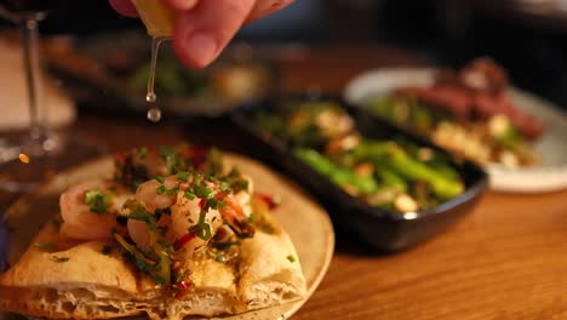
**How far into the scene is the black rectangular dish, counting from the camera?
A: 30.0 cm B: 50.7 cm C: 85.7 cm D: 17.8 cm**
B: 50.7 cm

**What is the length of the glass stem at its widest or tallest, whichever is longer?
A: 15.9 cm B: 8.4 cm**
B: 8.4 cm

